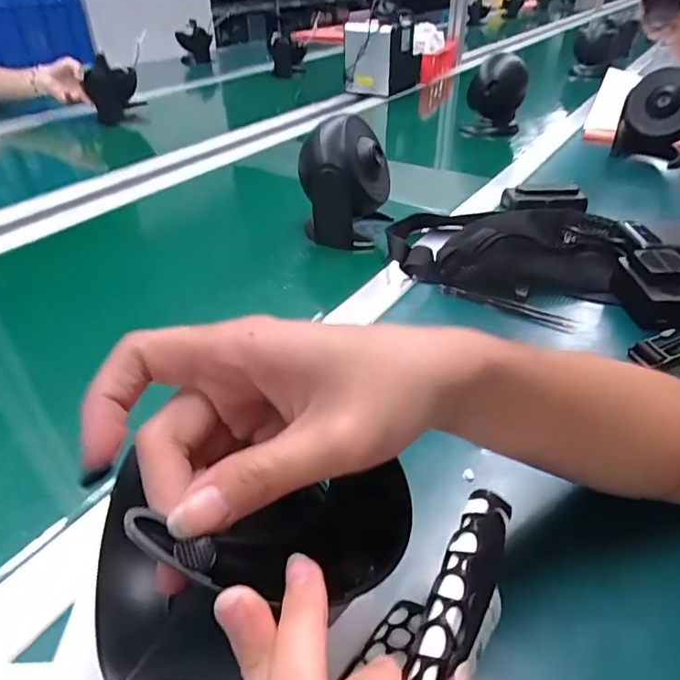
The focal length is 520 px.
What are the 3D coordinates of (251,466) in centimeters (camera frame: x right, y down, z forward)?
(-2.7, 3.8, 15.6)

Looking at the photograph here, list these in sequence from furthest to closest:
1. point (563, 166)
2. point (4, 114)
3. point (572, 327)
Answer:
point (4, 114) → point (563, 166) → point (572, 327)

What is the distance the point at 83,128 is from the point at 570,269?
3.478ft

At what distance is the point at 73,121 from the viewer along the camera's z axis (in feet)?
3.705

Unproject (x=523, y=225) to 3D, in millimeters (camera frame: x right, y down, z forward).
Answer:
(218, -136, 616)

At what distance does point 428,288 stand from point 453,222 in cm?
14.7

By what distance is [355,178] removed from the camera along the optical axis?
573 millimetres

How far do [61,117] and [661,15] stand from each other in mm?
1266

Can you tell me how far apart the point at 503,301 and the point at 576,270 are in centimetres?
9.8

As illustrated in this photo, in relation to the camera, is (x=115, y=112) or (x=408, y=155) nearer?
(x=115, y=112)

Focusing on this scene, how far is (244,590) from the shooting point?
0.142 metres

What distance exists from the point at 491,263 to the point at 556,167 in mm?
416

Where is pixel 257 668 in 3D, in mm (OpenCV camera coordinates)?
(-22, 87, 137)

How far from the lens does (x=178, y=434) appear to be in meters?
0.165

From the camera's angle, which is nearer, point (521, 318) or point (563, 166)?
point (521, 318)

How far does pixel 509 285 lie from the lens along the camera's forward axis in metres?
0.514

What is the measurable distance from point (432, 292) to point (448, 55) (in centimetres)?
131.1

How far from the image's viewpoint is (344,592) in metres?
0.164

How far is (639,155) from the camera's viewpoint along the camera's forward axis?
0.862m

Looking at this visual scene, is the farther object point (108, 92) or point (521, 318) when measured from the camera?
point (108, 92)

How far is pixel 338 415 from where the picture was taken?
15.7cm

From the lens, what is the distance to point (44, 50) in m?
2.317

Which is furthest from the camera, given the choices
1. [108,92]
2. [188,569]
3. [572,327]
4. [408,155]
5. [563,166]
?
[408,155]
